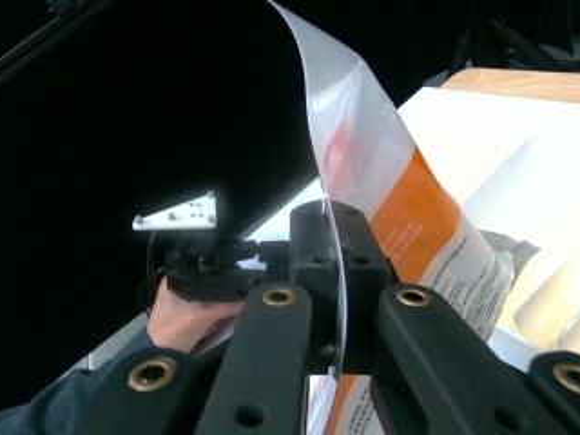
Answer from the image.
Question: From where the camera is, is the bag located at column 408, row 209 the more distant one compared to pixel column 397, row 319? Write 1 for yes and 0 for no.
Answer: 1

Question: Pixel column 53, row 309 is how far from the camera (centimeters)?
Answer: It's 110.9 centimeters away.

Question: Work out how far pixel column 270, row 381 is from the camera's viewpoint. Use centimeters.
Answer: Around 5.3 centimeters.

